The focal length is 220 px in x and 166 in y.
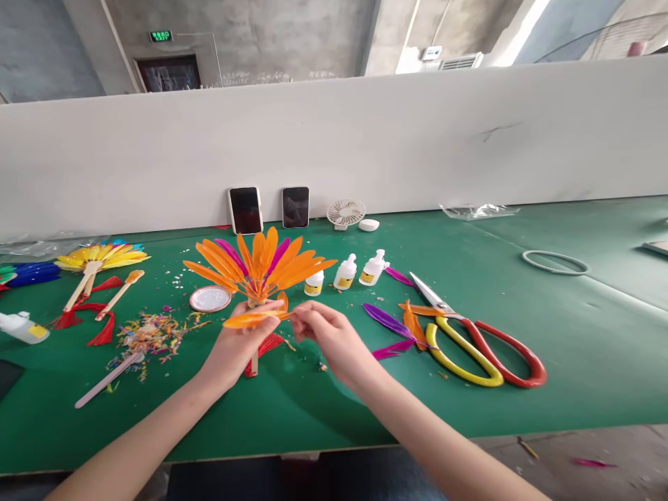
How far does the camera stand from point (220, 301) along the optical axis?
36.4 cm

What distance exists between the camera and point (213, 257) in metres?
0.24

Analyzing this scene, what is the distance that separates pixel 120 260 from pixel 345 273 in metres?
0.51

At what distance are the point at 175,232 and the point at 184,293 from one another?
34.0 centimetres

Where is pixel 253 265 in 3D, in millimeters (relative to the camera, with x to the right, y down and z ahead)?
(-97, 25, 268)

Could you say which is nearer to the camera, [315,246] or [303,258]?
[303,258]

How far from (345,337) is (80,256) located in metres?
0.61

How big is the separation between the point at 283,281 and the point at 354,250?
1.089ft

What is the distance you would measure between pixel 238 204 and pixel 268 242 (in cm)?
60.3

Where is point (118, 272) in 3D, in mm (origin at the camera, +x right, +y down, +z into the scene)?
(-474, 67, 381)

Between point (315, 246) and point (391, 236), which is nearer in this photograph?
point (315, 246)

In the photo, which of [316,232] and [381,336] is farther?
[316,232]

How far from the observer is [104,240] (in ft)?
1.56

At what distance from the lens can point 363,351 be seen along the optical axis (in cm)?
24.2

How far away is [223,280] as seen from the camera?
0.25 m

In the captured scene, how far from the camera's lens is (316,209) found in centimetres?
73.4

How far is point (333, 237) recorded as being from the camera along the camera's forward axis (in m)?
0.65

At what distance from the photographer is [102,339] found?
0.832 ft

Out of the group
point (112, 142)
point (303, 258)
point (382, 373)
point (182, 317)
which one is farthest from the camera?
point (112, 142)

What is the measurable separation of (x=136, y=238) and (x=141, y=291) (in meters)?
0.28

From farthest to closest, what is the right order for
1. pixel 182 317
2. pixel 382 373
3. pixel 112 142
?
pixel 112 142
pixel 182 317
pixel 382 373

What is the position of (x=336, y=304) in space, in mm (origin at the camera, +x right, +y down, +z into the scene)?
(3, 125, 415)

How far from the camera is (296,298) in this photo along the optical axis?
412 millimetres
